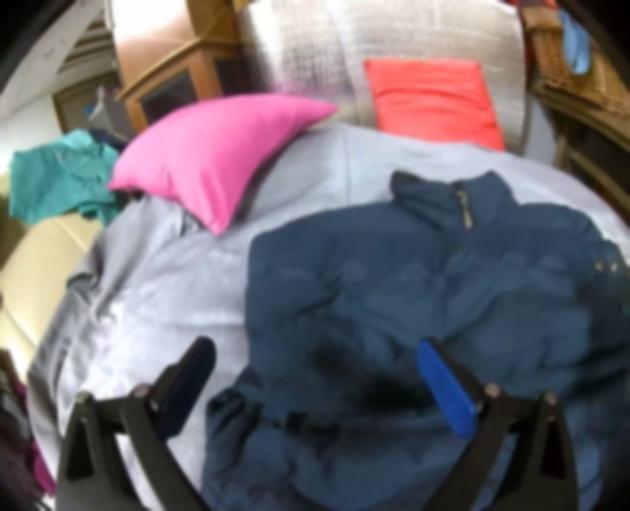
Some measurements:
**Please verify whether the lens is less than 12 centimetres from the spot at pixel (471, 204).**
no

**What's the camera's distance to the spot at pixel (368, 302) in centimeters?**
17.0 centimetres

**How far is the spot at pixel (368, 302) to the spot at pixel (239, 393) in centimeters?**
12.1 centimetres

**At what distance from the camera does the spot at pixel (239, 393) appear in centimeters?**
16.5 centimetres

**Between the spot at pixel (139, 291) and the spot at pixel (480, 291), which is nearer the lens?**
the spot at pixel (480, 291)

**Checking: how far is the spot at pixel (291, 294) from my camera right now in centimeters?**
19.3 centimetres

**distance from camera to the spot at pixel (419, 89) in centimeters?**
51.7 centimetres

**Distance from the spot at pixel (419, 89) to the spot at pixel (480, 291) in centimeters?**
69.6 centimetres

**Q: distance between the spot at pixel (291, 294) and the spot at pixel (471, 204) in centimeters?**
22.6 centimetres

